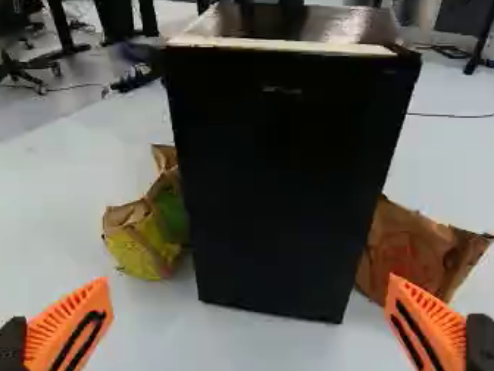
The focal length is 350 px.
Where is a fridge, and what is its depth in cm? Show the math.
Position in the image: (291, 180)
Endpoints: (174, 139), (387, 171)
Apparent span = √((387 − 174)² + (171 − 139)²) = 215 px
Physical span ≈ 44.8 cm
Distance = focal length × physical span ÷ apparent span = 350 × 44.8 ÷ 215 = 72.9 cm
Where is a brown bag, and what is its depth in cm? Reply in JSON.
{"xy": [418, 248], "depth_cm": 102.4}
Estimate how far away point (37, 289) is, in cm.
117.3
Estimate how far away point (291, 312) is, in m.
1.06
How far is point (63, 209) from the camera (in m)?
1.49
